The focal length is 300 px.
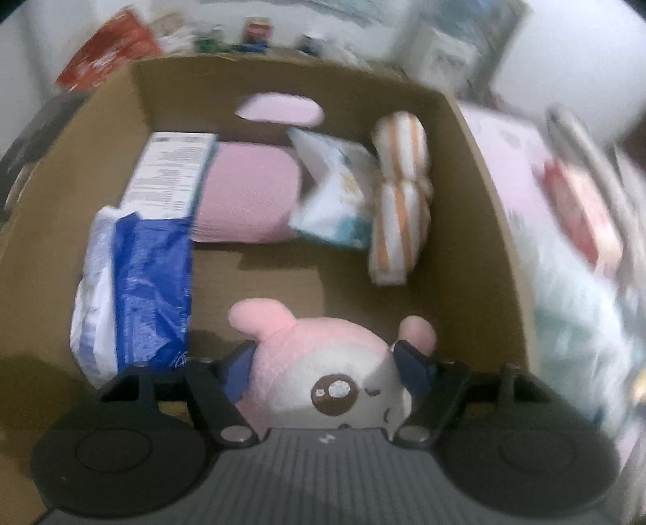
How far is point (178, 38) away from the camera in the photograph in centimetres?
100.7

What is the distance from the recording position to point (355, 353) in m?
0.125

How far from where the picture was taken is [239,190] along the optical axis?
0.783 feet

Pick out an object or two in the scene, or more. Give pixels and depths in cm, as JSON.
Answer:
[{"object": "blue pack", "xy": [149, 290], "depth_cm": 16.7}, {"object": "white pouch", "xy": [334, 194], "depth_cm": 22.4}, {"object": "striped rolled towel", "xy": [400, 198], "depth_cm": 20.7}, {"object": "white printed carton", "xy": [170, 174], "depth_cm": 23.6}, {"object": "cardboard box", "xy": [484, 225], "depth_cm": 16.3}]

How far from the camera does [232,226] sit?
22.7cm

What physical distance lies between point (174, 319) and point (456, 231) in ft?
0.632

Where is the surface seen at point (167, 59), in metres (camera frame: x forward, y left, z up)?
(0.183, 0.134, 0.184)

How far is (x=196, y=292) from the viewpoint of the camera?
0.733ft

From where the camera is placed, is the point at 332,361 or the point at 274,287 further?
the point at 274,287

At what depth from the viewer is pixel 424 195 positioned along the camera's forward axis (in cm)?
21.5

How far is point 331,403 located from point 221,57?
0.852ft

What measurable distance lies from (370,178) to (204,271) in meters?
0.154

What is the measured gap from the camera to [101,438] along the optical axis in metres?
0.047

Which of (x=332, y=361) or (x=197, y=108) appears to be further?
(x=197, y=108)

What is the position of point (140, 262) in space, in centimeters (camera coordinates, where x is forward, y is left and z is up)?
(16.8, 11.8, 0.9)

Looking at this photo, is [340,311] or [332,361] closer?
[332,361]

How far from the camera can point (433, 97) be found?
0.220 m

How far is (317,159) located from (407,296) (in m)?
0.137
